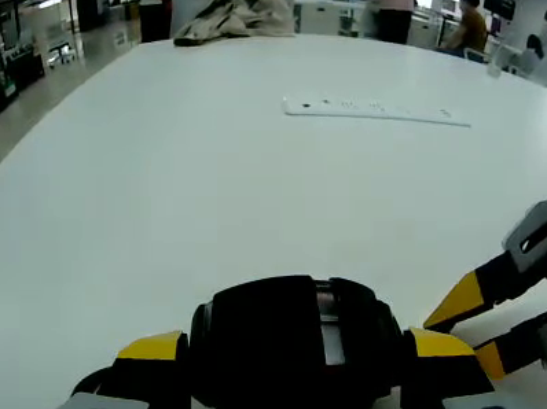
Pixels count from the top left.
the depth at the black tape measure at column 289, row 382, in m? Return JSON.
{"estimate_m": 0.072}
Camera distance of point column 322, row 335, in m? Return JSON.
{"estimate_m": 0.076}
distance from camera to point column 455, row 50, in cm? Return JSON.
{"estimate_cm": 227.2}
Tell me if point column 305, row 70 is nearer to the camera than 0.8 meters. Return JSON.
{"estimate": true}
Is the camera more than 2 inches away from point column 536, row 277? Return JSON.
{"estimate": true}
